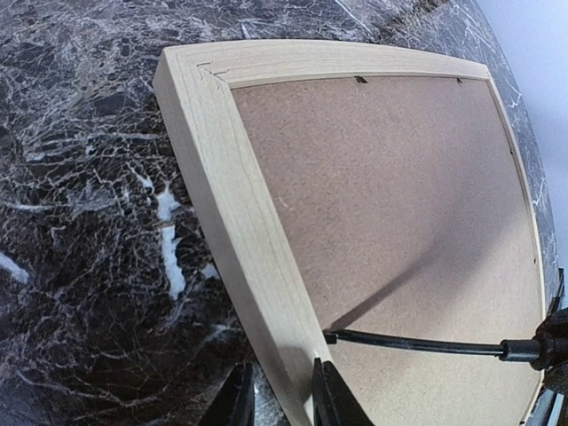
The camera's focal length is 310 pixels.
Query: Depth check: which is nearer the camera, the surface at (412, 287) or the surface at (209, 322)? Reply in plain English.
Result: Comparing the surface at (412, 287) and the surface at (209, 322), the smaller distance from the camera belongs to the surface at (209, 322).
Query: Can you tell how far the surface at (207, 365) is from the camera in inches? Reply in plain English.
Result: The surface at (207, 365) appears at a camera distance of 4.0 inches.
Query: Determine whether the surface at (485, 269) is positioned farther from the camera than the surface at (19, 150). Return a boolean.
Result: True
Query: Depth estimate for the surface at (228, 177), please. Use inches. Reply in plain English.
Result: Looking through the camera, the surface at (228, 177) is about 3.6 inches away.
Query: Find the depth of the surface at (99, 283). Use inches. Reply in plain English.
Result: The distance from the camera to the surface at (99, 283) is 3.5 inches.
